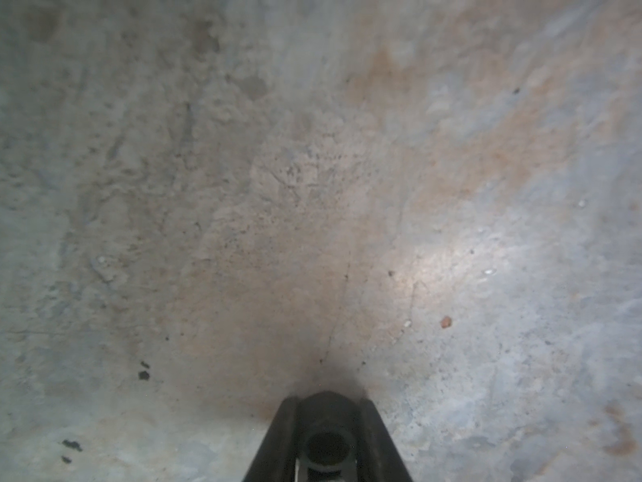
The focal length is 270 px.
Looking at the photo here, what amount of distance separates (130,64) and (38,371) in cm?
9.5

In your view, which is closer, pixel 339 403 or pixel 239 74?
pixel 239 74

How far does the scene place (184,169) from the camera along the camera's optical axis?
0.069m

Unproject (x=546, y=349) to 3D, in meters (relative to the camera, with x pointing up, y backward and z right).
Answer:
(-0.034, -0.087, 0.075)

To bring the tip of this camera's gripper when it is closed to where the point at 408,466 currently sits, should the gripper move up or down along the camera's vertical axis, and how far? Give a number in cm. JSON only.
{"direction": "down", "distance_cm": 2.9}

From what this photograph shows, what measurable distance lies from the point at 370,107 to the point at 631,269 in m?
0.090

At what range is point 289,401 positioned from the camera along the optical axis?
87 mm

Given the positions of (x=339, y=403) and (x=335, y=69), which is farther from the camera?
(x=339, y=403)

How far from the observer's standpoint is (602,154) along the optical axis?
0.070 metres

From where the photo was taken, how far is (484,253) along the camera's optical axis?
0.077 meters

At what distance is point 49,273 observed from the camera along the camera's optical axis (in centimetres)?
7.7

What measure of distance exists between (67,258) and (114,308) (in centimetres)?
1.7

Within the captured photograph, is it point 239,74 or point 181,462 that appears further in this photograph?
point 181,462

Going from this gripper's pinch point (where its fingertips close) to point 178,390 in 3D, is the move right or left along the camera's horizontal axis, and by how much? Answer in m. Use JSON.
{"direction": "left", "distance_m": 0.048}

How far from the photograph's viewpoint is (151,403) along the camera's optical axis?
92 mm

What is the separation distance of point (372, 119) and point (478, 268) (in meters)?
0.050

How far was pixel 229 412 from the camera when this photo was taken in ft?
0.306

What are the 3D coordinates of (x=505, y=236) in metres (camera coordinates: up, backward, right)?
(0.001, -0.076, 0.052)

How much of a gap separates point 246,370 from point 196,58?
8.2cm

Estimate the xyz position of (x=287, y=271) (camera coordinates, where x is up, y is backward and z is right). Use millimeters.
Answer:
(-9, -78, -10)

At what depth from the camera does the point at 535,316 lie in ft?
0.274

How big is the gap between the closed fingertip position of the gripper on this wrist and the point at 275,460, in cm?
3.1

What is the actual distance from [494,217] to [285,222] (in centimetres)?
5.8

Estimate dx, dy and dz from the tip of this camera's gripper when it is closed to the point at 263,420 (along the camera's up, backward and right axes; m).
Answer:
(-0.005, -0.003, -0.021)

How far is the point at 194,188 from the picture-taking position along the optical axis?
0.071 m
